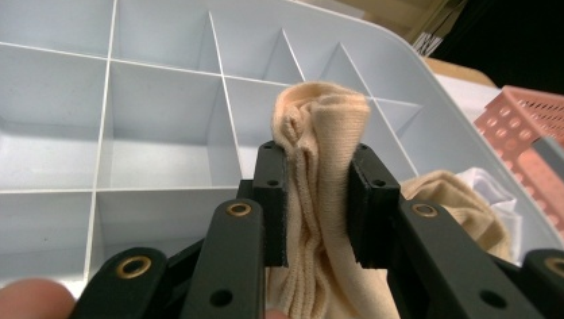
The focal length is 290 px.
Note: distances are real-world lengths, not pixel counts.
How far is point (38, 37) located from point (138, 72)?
9.9cm

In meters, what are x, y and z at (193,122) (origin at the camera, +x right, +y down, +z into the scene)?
(-0.061, -0.025, 0.201)

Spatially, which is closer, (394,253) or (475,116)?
(394,253)

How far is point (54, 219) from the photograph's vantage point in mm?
119

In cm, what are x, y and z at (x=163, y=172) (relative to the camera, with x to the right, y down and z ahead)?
(-7.7, 0.8, 18.9)

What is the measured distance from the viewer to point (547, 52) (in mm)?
1148

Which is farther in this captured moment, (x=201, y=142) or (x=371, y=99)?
(x=371, y=99)

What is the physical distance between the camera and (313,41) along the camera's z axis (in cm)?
26.3

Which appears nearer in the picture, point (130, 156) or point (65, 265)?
point (65, 265)

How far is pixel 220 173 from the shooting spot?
17.7 centimetres

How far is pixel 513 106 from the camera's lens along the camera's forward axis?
0.285m

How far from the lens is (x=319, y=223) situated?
0.325 ft

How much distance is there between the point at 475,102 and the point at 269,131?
40.9cm

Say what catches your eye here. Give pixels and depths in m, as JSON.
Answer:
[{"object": "rolled beige sock", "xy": [321, 166], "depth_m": 0.094}, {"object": "darker tan sock", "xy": [463, 202], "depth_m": 0.154}, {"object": "grey divided organiser box", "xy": [153, 100], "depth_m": 0.179}, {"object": "white sock", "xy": [493, 187], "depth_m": 0.205}]

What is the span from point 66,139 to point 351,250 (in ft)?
0.584

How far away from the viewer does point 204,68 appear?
22.6cm

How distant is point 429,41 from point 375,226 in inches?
77.58

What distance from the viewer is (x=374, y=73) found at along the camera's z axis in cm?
29.2
